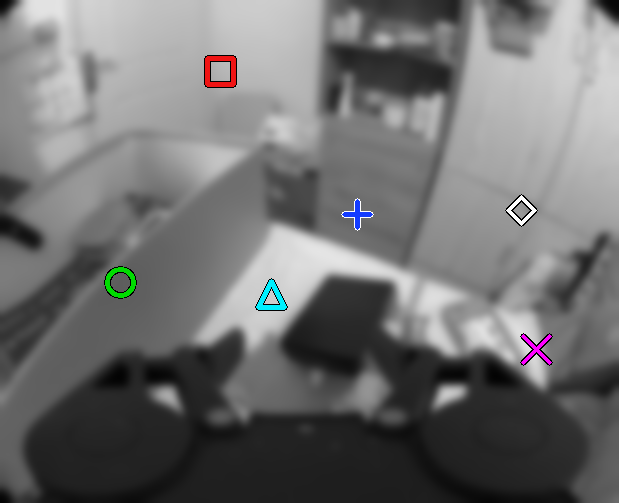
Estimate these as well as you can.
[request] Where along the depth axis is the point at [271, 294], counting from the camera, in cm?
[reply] 25.3 cm or so.
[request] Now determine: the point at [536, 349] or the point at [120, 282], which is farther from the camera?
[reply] The farther one is the point at [536, 349].
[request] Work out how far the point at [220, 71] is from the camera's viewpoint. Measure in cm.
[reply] Estimated at 140.0 cm.
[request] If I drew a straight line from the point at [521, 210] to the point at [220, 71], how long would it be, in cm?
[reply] Best guess: 171.8 cm.
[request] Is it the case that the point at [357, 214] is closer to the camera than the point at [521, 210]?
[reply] no
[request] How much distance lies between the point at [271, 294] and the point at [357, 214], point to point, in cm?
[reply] Approximately 102.7 cm.
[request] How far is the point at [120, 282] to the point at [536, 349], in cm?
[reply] Just about 35.8 cm.
